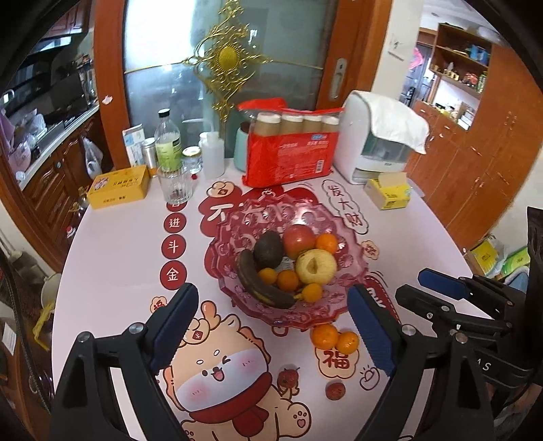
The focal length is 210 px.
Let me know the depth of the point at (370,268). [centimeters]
42.4 centimeters
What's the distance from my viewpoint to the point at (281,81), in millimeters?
517 millimeters
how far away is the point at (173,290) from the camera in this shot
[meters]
0.338 meters
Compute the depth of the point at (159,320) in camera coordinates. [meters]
0.076 meters
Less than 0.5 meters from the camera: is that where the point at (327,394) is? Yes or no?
yes
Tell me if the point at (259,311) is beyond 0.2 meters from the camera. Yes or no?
yes
